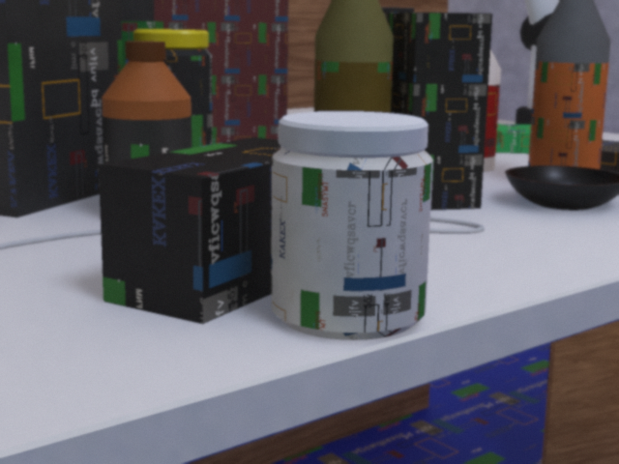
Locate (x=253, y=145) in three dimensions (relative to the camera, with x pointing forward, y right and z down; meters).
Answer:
(0.583, -0.035, -0.054)

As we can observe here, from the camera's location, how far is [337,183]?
44.2cm

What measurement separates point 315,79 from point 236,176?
29.2 cm

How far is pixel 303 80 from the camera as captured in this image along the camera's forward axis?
82.50 inches

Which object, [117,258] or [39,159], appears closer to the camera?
[117,258]

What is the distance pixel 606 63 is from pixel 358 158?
49.3cm

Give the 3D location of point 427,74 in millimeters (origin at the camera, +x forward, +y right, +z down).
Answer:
(752, 96, -127)

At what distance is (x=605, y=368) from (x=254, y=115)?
4.234ft

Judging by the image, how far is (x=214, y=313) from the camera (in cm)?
49.1

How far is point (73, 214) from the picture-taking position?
745 millimetres

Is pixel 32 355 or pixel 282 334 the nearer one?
pixel 32 355

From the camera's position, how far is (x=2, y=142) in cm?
71.6

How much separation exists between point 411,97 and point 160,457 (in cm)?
44.9

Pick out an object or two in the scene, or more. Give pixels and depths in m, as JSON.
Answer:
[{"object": "box", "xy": [189, 229], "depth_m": 0.477}, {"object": "jar", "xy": [350, 223], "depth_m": 0.446}]

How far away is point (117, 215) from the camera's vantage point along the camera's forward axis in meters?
0.501

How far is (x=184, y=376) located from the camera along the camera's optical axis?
0.415 m

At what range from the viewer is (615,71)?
373.1 centimetres

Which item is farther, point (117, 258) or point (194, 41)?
point (194, 41)
